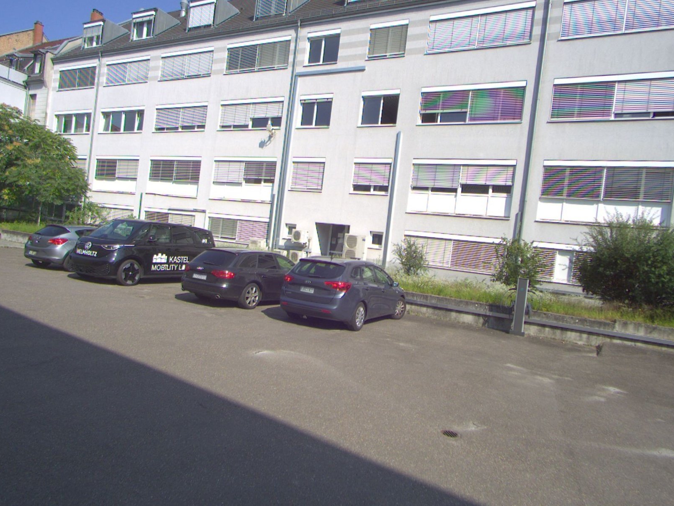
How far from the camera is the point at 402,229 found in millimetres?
18594

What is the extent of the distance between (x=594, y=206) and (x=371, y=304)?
11077 mm

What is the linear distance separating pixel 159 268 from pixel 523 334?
1067cm

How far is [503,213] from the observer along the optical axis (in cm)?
1697

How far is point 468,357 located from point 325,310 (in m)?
2.91

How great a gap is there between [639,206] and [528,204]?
361cm

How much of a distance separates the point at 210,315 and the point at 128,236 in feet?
15.6

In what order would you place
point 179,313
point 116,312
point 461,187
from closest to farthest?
point 116,312
point 179,313
point 461,187

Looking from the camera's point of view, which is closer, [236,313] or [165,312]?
[165,312]

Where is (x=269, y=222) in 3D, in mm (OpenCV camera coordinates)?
(-3547, -1501, 21856)

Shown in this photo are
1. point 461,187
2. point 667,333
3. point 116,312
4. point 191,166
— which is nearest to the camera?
point 116,312

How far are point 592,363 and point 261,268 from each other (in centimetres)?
766

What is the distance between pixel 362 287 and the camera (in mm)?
8978

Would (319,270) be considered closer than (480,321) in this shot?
Yes

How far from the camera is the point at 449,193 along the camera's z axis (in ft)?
58.9

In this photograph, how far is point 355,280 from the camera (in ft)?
29.0

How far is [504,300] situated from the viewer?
1192 cm

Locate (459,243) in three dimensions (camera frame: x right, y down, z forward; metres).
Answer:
(5.17, -0.36, 17.57)

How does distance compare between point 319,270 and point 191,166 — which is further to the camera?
point 191,166

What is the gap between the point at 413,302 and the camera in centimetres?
1259

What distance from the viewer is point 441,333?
9.82 meters

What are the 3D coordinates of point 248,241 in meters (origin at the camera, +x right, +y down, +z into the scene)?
(-4.77, -0.57, 22.45)

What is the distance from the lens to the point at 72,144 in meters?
27.0
